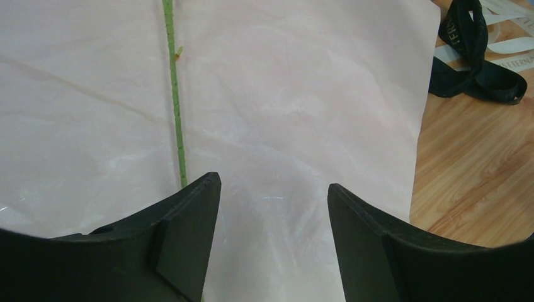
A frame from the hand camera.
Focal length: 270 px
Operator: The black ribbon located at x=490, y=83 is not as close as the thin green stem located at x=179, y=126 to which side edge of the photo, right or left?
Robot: Left.
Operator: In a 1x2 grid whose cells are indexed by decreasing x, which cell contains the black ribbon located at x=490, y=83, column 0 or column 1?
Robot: Column 0.
